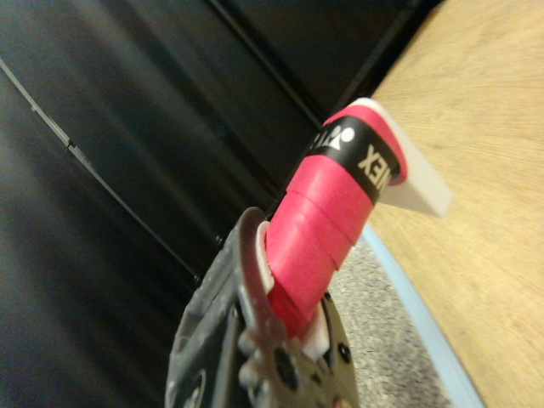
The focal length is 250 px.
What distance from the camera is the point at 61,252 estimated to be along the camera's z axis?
0.633m

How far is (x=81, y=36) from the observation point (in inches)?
23.81

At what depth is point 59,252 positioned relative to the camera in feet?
2.080
